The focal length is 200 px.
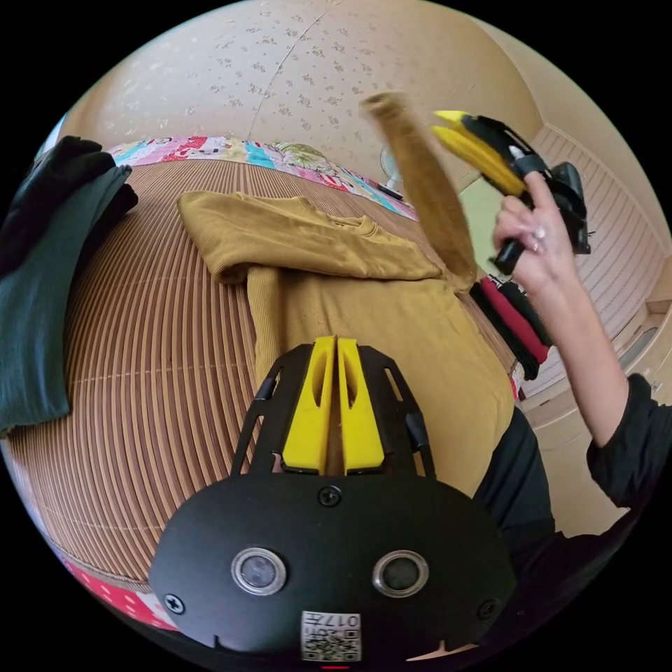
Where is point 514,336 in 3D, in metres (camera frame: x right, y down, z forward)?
(0.671, -0.025, 0.579)

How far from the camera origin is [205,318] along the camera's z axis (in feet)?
0.53

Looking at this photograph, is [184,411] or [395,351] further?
[395,351]

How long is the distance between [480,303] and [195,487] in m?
0.88

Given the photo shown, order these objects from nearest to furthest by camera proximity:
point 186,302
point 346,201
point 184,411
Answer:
point 184,411
point 186,302
point 346,201

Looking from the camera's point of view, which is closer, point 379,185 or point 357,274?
point 357,274

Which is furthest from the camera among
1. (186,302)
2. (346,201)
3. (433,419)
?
(346,201)

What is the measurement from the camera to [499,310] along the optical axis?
61.5 cm

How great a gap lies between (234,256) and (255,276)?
1.14 inches

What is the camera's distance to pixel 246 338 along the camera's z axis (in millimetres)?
172

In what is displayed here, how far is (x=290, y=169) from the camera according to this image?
701 mm

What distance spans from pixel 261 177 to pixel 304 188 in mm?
151

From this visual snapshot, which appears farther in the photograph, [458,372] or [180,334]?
[458,372]

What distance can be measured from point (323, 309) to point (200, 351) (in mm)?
141

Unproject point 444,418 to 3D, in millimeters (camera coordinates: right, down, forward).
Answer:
(139, 100, 227)

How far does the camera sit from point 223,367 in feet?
0.48

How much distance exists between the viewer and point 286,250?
0.20 m

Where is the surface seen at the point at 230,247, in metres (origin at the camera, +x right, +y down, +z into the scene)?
(-0.110, -0.097, 0.170)

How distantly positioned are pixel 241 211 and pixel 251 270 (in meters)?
0.11

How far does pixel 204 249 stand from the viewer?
0.568 ft

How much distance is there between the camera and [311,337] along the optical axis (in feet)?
0.67

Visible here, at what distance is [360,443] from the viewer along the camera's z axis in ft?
0.22
